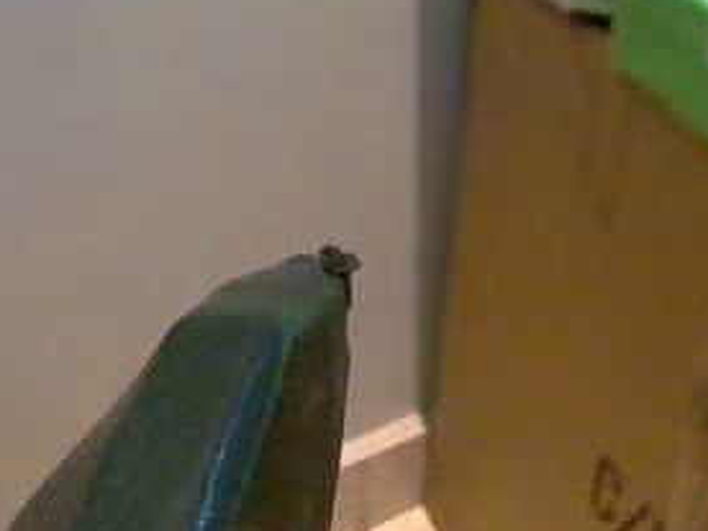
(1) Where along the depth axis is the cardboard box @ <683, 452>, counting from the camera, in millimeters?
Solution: 516 millimeters
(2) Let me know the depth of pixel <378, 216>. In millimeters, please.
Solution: 727 millimeters
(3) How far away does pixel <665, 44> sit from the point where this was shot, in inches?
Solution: 17.0 inches
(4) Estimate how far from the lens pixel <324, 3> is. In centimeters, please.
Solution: 60.2 centimeters
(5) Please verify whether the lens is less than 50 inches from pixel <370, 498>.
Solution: yep
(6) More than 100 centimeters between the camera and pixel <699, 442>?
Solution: nope
